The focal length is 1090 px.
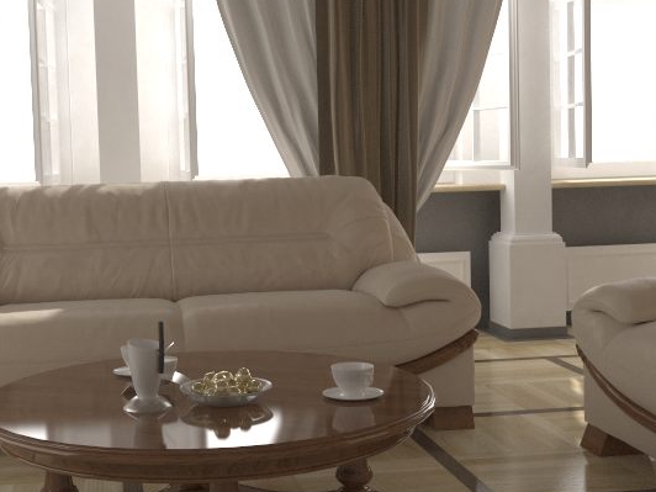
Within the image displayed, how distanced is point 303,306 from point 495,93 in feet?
8.70

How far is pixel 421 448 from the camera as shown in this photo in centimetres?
369

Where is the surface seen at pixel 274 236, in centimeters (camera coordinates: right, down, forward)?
(-21, -4, 434)

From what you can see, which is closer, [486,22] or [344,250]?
[344,250]

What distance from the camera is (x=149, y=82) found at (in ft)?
18.6

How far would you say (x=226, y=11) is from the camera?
5.00 metres

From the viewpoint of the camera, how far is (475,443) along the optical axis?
3.75 metres

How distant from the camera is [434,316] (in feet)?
12.7

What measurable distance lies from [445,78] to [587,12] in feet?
2.88

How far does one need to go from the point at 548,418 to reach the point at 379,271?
811 millimetres

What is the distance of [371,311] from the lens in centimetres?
385

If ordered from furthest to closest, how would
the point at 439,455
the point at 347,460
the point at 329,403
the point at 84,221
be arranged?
the point at 84,221 → the point at 439,455 → the point at 329,403 → the point at 347,460

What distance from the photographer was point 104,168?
17.4 ft

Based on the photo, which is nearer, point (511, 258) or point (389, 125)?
point (389, 125)

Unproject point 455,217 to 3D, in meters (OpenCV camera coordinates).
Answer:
(0.69, -0.16, 6.06)

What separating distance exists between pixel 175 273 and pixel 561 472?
63.6 inches

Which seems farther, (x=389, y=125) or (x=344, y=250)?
(x=389, y=125)

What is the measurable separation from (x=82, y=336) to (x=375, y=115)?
2064 mm

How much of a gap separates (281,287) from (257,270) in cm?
13

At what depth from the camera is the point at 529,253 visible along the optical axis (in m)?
5.72

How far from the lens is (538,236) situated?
575 centimetres

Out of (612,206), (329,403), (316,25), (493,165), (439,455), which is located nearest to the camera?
(329,403)

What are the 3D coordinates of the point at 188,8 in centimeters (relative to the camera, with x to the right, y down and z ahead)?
(-66, -112, 511)
